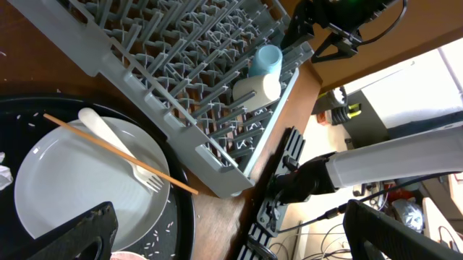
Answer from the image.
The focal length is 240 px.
**The round black tray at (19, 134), relative to the gripper: left side or right side?
Options: left | right**
left

**How far should you strafe to line up with the wooden chopstick?
Options: left 18.3 centimetres | right 18.3 centimetres**
left 18.3 centimetres

**Would moving the gripper 9 centimetres in its pointing direction leave it still before the round black tray?
Options: No | Yes**
Yes

**Robot self-check: advance 10 centimetres in gripper direction; still short of the wooden chopstick?
Options: No | Yes**
Yes

